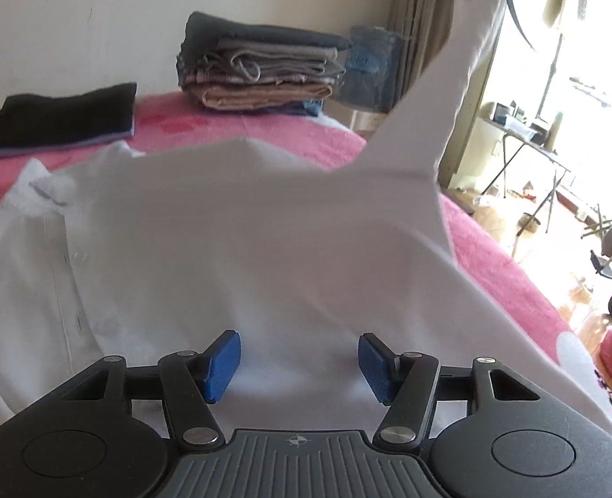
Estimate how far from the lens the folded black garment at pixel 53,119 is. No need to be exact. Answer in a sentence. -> The distance between the lens and the folded black garment at pixel 53,119 is 14 in.
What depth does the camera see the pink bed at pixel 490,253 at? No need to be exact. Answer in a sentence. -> The distance between the camera and the pink bed at pixel 490,253 comes out to 11 in.
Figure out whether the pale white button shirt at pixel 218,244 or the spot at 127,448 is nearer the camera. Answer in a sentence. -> Depth-wise, of the spot at 127,448 and the pale white button shirt at pixel 218,244, the nearer is the spot at 127,448.
